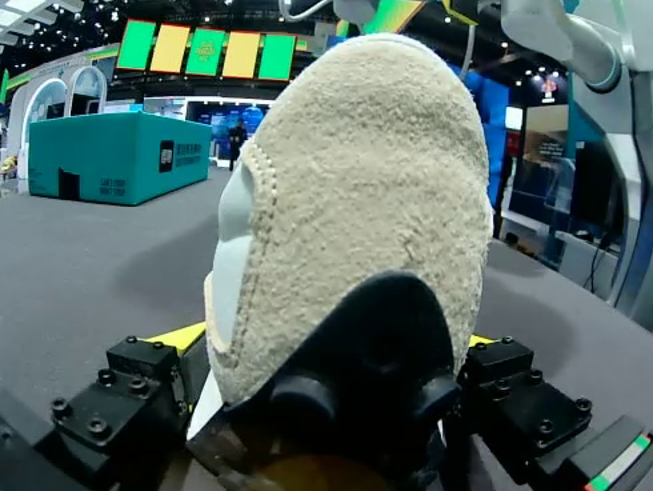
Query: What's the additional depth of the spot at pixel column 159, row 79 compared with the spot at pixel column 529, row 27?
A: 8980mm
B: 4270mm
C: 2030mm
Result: B
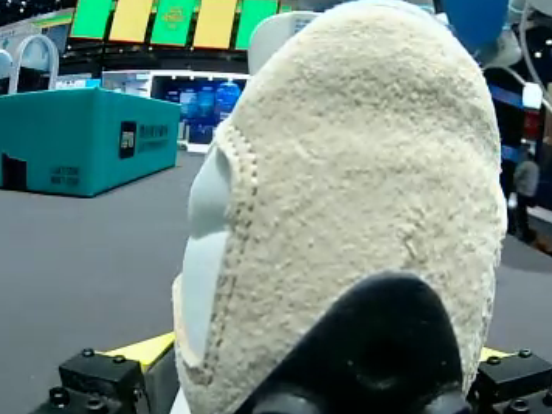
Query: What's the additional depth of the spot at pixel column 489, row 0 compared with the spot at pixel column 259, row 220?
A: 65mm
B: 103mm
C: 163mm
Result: C
